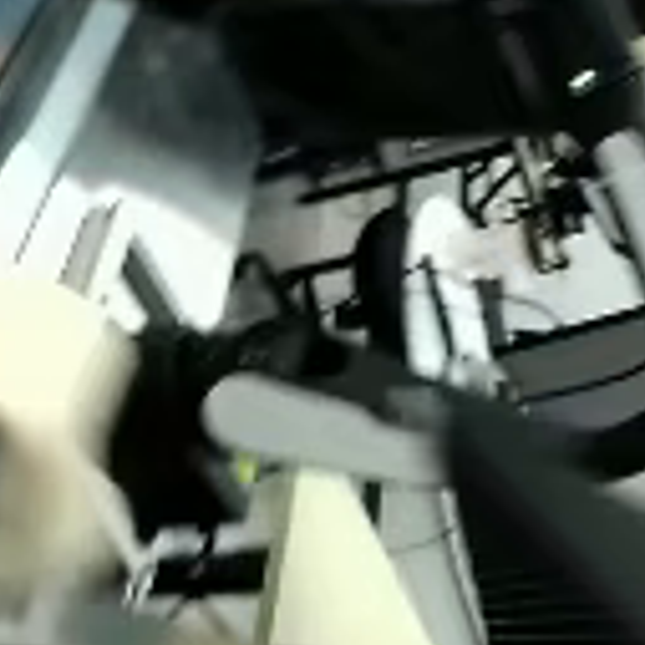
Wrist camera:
The scene depth at point (48, 226) is 0.8 metres.
Comparing point (408, 281) with point (490, 256), the object at greater depth is point (490, 256).
In this image, the depth of point (464, 236) is roughly 1.9 metres.
Point (566, 403) is at a depth of 1.7 metres.
